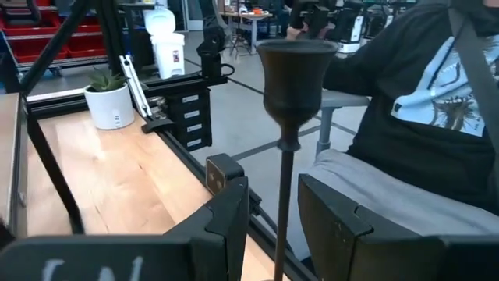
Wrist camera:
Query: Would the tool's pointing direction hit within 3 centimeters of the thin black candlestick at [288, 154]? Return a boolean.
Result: true
